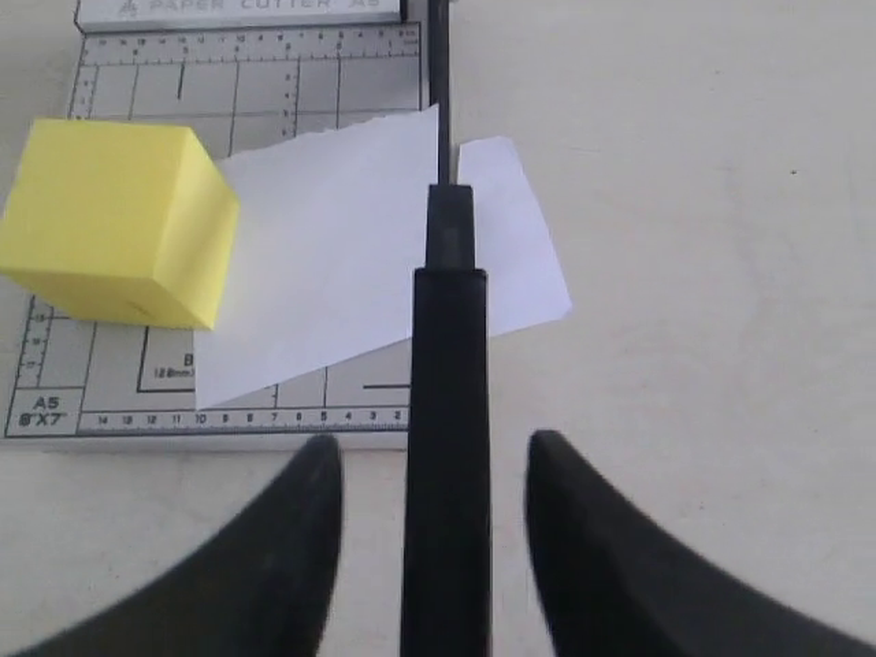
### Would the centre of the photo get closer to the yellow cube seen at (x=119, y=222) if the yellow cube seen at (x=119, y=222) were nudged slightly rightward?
yes

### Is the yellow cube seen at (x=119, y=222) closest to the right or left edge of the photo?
left

